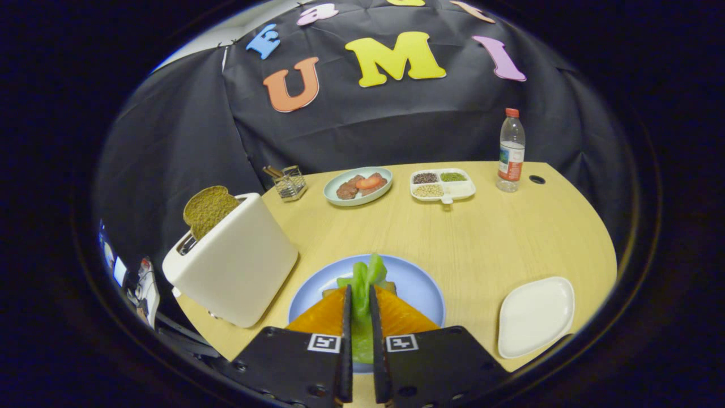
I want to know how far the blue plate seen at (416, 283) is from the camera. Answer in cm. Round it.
That's 22 centimeters.

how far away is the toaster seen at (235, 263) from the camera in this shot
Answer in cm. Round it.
Its depth is about 18 centimeters.

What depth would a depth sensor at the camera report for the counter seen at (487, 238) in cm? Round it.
Maybe 27 centimeters.

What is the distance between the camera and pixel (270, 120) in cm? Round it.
It's roughly 74 centimeters from the lens.

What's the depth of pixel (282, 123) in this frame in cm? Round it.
Roughly 74 centimeters.

